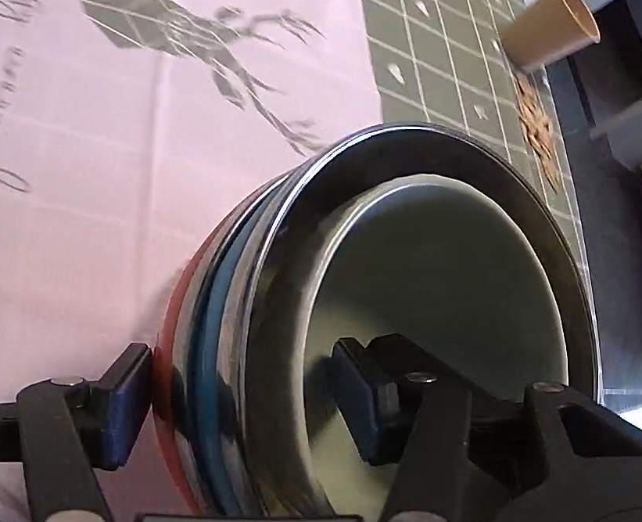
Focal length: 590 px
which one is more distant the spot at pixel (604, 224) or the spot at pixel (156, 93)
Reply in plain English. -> the spot at pixel (604, 224)
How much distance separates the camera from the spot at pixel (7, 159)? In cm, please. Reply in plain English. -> Depth: 22.2cm.
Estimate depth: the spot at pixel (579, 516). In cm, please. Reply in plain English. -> I'd estimate 6.2cm.
